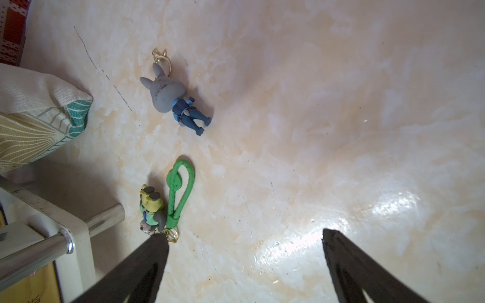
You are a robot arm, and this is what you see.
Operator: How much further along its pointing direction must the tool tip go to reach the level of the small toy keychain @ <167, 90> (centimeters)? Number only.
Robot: 10.1
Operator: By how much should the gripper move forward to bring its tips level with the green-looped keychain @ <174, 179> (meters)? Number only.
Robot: 0.105
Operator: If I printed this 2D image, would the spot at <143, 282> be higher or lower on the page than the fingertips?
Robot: lower
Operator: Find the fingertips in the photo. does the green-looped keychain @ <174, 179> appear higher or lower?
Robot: higher
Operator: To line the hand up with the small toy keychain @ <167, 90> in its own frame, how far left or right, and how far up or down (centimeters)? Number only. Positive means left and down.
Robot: (+7.3, -6.3)
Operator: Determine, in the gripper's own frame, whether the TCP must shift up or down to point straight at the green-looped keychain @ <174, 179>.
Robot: down
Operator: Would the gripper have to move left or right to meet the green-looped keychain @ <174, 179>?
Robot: left
